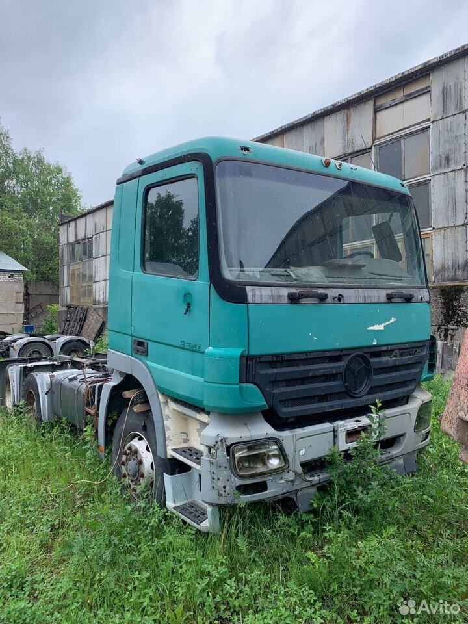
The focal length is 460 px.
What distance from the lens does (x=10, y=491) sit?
386cm

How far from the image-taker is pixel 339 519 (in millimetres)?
3023

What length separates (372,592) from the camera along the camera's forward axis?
237 cm

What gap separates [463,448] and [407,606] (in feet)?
4.21

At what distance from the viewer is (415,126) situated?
7992 millimetres

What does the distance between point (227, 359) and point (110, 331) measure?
157 cm

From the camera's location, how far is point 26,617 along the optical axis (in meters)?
2.39

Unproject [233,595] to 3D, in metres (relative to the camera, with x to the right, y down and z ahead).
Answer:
(-0.01, 1.51, 2.46)

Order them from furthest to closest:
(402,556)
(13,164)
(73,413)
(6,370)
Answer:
(13,164)
(6,370)
(73,413)
(402,556)

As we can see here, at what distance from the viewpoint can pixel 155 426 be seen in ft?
10.4

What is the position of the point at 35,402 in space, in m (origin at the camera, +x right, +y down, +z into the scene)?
(-2.49, 1.14, 5.80)

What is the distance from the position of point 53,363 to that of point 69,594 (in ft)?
14.1

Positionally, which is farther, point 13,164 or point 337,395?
point 13,164

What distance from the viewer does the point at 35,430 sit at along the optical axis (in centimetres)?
554

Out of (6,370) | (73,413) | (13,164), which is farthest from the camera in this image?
(13,164)

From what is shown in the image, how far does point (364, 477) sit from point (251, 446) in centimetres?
94

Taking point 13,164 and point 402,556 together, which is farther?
point 13,164

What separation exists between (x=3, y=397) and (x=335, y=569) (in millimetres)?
5887

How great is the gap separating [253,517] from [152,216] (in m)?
2.18

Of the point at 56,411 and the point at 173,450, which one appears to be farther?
the point at 56,411

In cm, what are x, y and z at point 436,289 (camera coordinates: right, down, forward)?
(337, -37, 769)

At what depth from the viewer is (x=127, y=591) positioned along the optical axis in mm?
2582

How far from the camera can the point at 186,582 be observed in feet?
8.21
